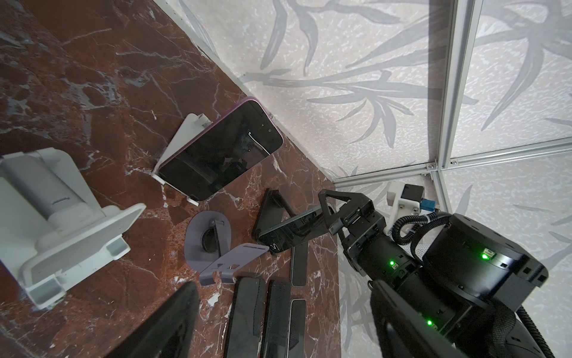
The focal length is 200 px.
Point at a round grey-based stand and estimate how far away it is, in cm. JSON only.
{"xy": [221, 259], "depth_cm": 24.9}
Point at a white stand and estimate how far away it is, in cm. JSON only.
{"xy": [60, 235], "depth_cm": 12.7}
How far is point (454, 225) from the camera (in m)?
0.197
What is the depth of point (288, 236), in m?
0.378
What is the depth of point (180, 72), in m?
0.311
